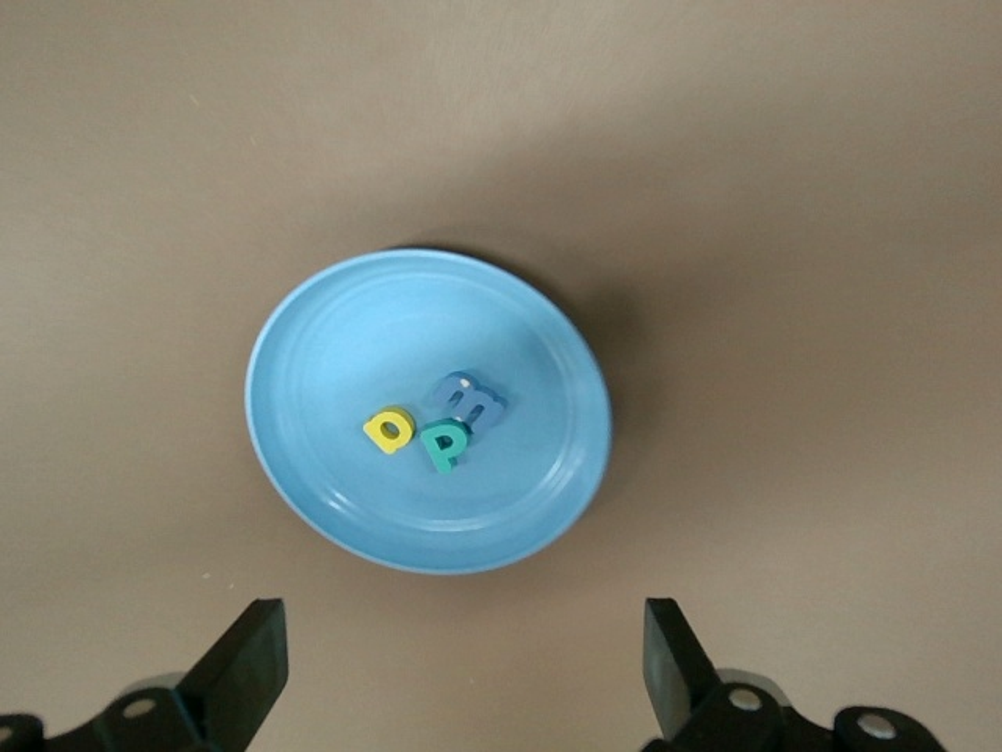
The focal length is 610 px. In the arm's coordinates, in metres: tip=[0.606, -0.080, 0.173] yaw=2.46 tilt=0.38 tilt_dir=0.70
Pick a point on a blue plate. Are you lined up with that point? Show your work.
Blue plate: pixel (364, 340)
Where the gripper would land: (510, 351)
Offset right in the picture ≈ -0.079 m
Offset up in the picture ≈ 0.004 m
Picture right, in the arm's axes = (cos(yaw), sin(yaw)) = (cos(2.46), sin(2.46)) = (-0.777, 0.630)
Picture up, in the arm's axes = (-sin(yaw), cos(yaw)) = (-0.630, -0.777)
Move = offset right × picture right + offset up × picture up = -0.079 × (-0.777, 0.630) + 0.004 × (-0.630, -0.777) = (0.059, -0.053) m
New position = tip + move = (0.606, -0.080) + (0.059, -0.053) = (0.665, -0.133) m
Length of the move = √(0.059² + (-0.053)²) = 0.079 m
Lined up (within 0.02 m)? 0.079 ≥ 0.02, so no
